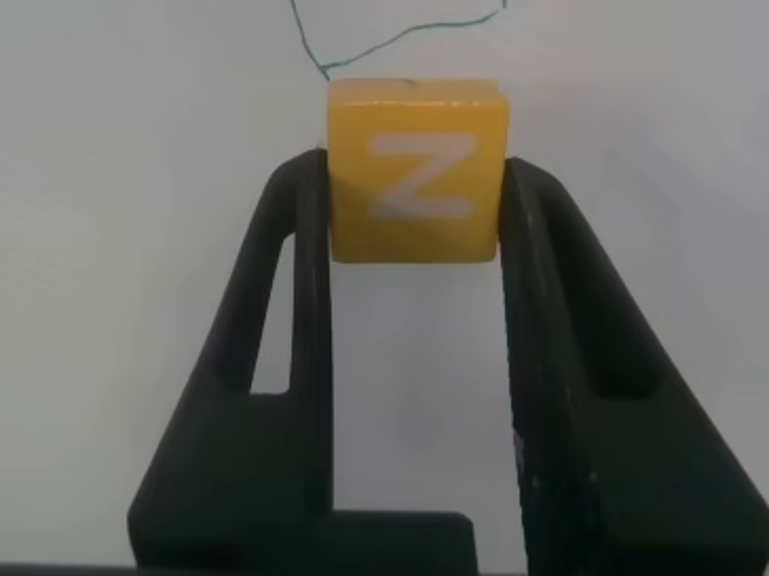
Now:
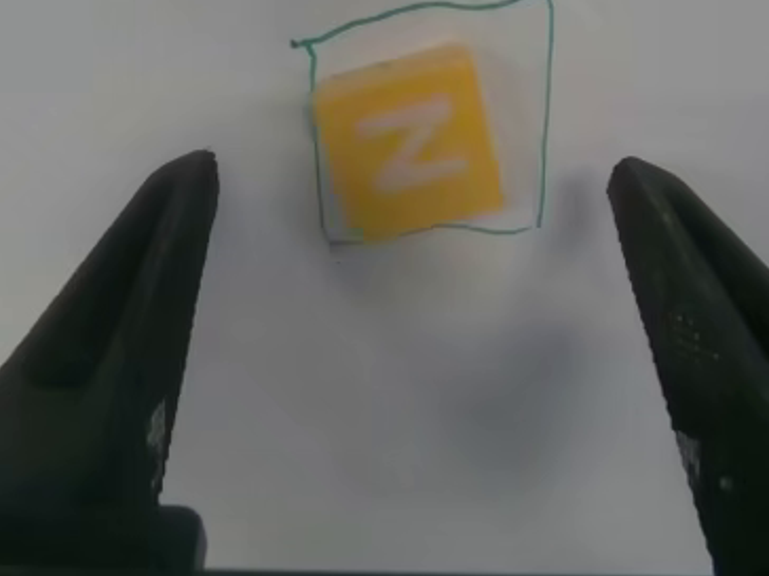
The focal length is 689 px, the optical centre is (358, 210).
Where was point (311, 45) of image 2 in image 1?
out of view
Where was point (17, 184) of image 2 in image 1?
[31, 74]
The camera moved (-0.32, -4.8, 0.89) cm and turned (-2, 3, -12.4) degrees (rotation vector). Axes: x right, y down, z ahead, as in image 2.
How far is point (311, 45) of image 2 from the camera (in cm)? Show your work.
Same point in image 1: out of view, so can't triangulate
Estimated depth: about 13.3 cm
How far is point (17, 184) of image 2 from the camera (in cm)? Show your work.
Same point in image 1: (31, 74)
Lens distortion: small
Without the rotation = (31, 74) rotated by (2, -3, 12.4) degrees = (24, -28)
Shift in y = -28 - 184 = -212 px
Pixels from centre = -28 - 210 = -238 px
Depth = (focal length * move down - pixels from centre * move ahead) / shift = (689 * (-4.8) - (-238) * 0.89) / (-212) = (-3307.2 - (-211.82)) / (-212) = -3095.38 / (-212) = 14.6 cm
